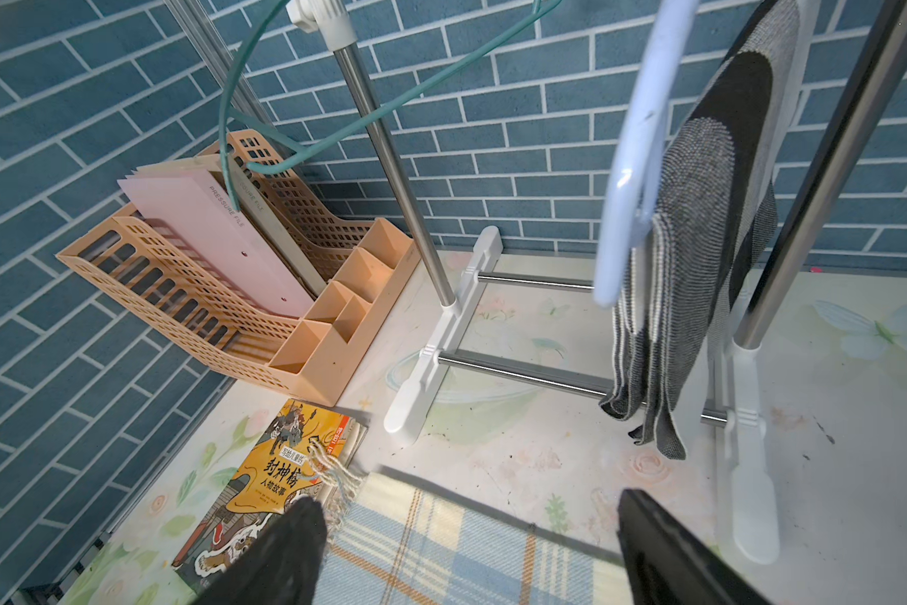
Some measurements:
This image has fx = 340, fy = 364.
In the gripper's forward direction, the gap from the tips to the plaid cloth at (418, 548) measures 0.159m.
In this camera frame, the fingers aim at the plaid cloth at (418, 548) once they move down.
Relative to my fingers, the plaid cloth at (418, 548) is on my left.
